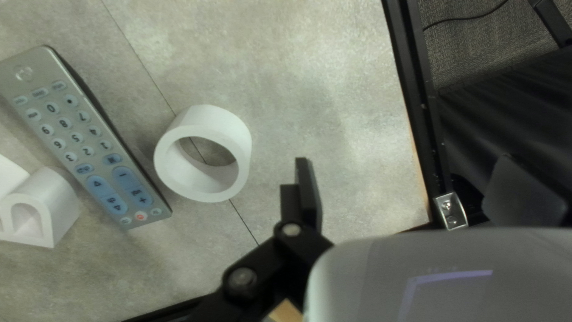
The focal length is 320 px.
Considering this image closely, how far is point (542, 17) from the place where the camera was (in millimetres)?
1005

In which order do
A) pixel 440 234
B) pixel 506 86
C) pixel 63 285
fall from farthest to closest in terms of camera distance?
pixel 506 86 → pixel 63 285 → pixel 440 234

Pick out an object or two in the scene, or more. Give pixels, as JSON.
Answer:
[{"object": "white ring", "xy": [208, 122]}]

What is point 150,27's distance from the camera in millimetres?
216

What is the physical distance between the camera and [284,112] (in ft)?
0.817

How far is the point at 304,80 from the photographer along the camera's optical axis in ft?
0.778

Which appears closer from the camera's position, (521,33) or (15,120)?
(15,120)

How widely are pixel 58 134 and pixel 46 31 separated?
0.227 ft

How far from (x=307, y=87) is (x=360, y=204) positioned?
122 millimetres

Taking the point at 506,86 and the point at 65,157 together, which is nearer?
the point at 65,157

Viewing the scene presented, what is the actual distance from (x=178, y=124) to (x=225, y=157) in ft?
0.196

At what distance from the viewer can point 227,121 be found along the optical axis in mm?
233

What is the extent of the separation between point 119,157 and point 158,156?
0.041 meters

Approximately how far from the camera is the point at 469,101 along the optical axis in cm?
98.2

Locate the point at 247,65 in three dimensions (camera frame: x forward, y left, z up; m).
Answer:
(0.230, 0.026, 0.072)

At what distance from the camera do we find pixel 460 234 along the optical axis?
8.6 cm

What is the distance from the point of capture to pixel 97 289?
0.342 m

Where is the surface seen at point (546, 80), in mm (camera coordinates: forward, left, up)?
(891, -730, 236)
